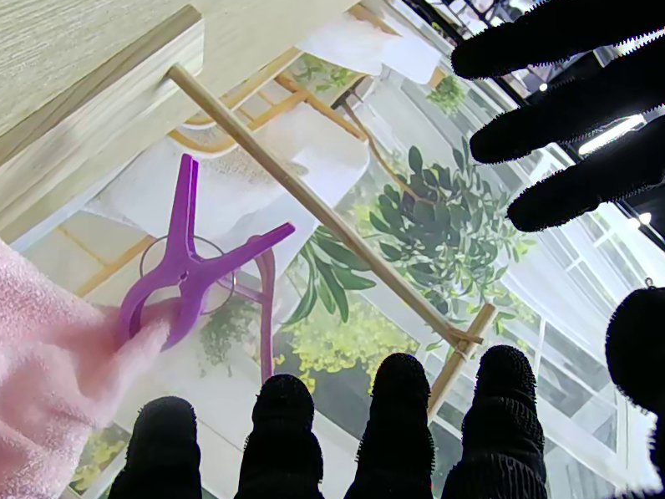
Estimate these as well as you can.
Point (237, 26) is at a depth of four hundred eighty millimetres.
The estimated depth of point (245, 92) from the camera is six hundred sixty-eight millimetres.
The image puts point (265, 29) at a depth of five hundred fifty millimetres.
From where the picture was taken, point (571, 348) is about seven hundred fifty-four millimetres away.
The estimated depth of point (67, 223) from the camera is five hundred forty millimetres.
Along the camera's viewing axis, point (616, 235) is eight hundred seventy-four millimetres out.
